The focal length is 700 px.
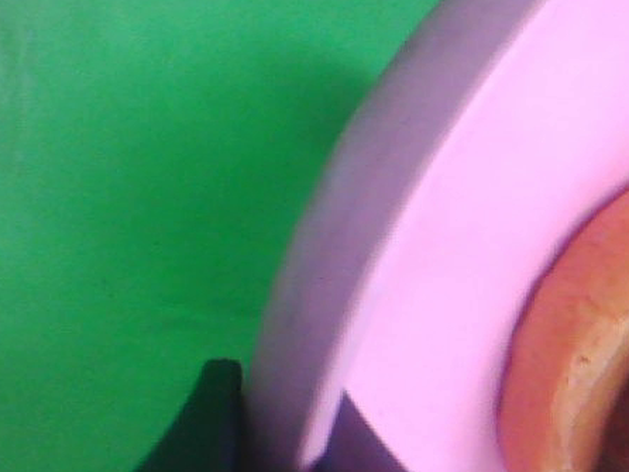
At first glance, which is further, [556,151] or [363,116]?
[556,151]

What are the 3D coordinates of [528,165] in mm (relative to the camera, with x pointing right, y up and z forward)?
(38, 13, 129)

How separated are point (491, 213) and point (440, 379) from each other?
0.107 ft

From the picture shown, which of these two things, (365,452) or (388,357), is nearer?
(365,452)

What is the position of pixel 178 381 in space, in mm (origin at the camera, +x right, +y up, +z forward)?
(-49, -53, 253)

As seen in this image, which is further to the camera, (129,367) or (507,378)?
(129,367)

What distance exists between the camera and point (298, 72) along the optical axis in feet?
0.847

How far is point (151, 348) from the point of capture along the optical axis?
0.796 feet

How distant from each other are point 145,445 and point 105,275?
68mm

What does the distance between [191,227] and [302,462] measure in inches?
6.57

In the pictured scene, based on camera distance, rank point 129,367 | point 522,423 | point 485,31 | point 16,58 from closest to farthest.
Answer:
point 485,31
point 522,423
point 16,58
point 129,367

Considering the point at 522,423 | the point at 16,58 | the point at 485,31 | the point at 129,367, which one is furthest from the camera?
the point at 129,367

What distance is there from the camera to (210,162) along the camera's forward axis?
0.793 ft

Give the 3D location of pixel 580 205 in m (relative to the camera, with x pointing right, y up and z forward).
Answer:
(0.052, 0.006, 0.143)

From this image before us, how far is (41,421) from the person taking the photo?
222 millimetres

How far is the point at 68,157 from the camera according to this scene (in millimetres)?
207

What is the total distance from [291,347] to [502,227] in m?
0.064

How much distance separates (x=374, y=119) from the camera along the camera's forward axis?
3.24 inches

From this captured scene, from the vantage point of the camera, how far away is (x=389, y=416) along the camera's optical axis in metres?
0.126

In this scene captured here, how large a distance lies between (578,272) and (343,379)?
80mm

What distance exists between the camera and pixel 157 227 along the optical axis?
23.3 cm

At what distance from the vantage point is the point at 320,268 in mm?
81
